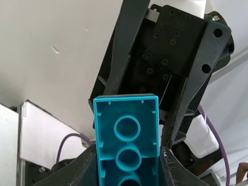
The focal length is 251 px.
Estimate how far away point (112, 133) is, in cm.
13.0
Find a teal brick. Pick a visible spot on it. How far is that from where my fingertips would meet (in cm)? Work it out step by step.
Where the fingertips would meet: pixel (130, 151), depth ≈ 14.9 cm
Teal brick: pixel (128, 160), depth ≈ 13.2 cm
Ahead = object depth - fingertip depth = 13.2 - 14.9 = -1.7 cm
Right of the fingertips ≈ 0.0 cm
Down from the fingertips ≈ 0.3 cm
Total distance = √(ahead² + right² + down²) = √((-1.7)² + 0.0² + 0.3²) = 1.7 cm
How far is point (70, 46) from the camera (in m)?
0.618
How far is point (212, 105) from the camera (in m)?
1.064
